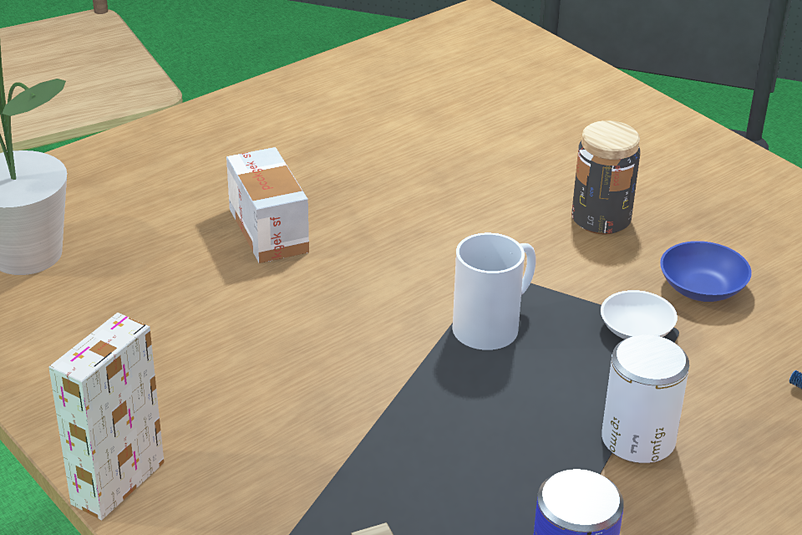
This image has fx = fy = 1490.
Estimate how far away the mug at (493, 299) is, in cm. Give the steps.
Real size ≈ 12.5 cm
Edge pixels: (490, 350), (497, 234)
Size in the image = √((497 − 490)² + (350 − 234)²) = 116 px
Distance from the camera = focal length × real size ÷ size in the image = 1490 × 12.5 ÷ 116 = 160.6 cm
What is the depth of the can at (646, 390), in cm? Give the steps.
Real size ≈ 12.7 cm
Edge pixels: (636, 462), (654, 335)
Size in the image = √((654 − 636)² + (462 − 335)²) = 128 px
Distance from the camera = focal length × real size ÷ size in the image = 1490 × 12.7 ÷ 128 = 147.8 cm
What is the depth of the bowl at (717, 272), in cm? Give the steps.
Real size ≈ 10.1 cm
Edge pixels: (660, 264), (749, 278)
Size in the image = √((749 − 660)² + (278 − 264)²) = 90 px
Distance from the camera = focal length × real size ÷ size in the image = 1490 × 10.1 ÷ 90 = 167.2 cm
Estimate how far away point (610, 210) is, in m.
1.76
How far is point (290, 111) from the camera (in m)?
2.00
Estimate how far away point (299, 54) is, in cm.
379.9
